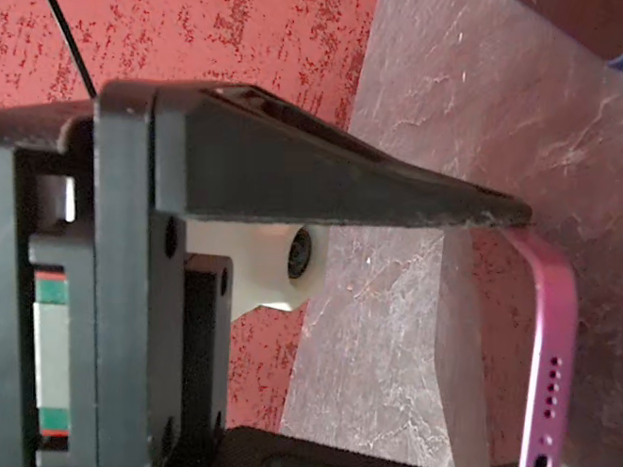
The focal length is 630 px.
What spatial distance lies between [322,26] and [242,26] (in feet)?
0.23

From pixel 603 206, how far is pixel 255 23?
1.547 ft

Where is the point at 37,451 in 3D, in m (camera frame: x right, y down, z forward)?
(-0.048, 0.038, 0.137)

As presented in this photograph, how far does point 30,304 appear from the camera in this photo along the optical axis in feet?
0.43

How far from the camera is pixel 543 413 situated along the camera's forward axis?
108 millimetres

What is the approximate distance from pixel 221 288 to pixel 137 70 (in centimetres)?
43.8

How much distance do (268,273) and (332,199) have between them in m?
0.10

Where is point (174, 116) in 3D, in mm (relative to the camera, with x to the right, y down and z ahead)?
(-21, -18, 118)

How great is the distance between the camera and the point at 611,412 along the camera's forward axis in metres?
0.15

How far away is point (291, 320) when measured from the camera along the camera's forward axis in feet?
2.00

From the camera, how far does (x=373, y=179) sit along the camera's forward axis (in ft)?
0.42

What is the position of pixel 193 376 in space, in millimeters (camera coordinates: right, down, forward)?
(-28, 34, 178)

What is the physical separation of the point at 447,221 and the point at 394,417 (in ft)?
0.62

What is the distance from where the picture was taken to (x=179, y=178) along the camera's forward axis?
120 mm

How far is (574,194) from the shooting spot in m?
0.19

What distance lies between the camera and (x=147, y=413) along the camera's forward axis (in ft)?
0.42

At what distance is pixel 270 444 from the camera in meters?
0.19
